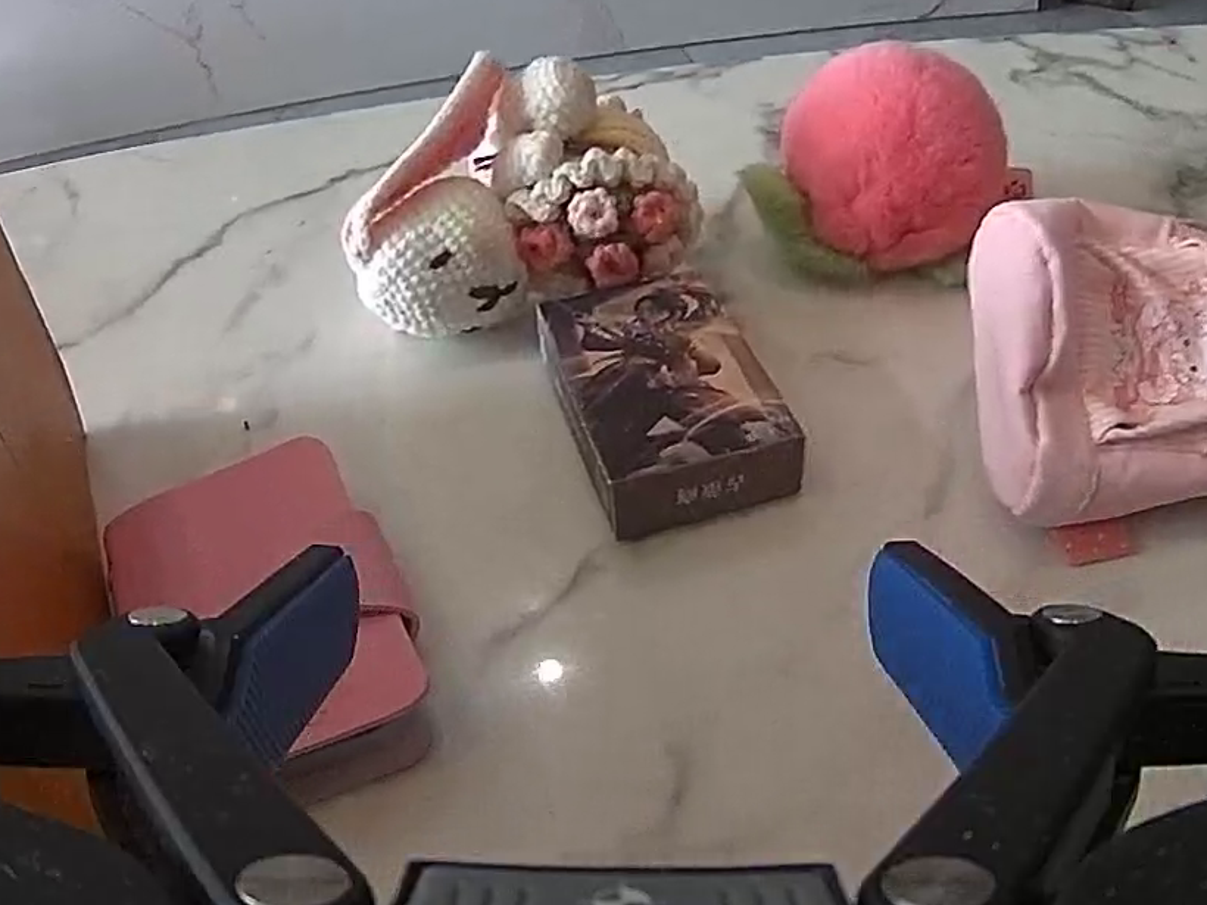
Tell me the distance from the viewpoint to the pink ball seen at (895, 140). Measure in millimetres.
About 356 millimetres

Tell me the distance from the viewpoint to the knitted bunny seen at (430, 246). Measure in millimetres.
About 345 millimetres

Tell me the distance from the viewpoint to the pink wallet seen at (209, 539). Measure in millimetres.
About 277 millimetres

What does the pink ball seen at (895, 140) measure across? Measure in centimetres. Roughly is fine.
About 7 centimetres

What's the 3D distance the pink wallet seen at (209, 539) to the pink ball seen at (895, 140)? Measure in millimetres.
About 247 millimetres

